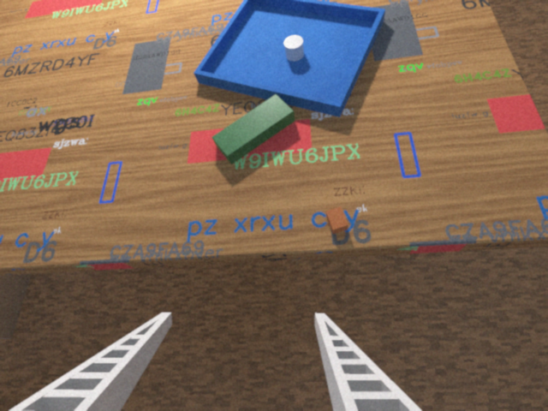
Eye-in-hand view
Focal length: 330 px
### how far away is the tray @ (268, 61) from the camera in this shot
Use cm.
51.8 centimeters

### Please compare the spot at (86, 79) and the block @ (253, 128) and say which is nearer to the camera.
The block @ (253, 128)

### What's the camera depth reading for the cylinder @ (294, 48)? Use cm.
48.9 centimeters

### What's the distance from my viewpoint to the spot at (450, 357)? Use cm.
106.4 centimeters

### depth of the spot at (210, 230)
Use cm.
41.1 centimeters

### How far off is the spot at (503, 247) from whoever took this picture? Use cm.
36.8 centimeters

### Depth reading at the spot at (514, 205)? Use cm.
36.5 centimeters

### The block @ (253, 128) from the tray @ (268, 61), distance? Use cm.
14.5 centimeters

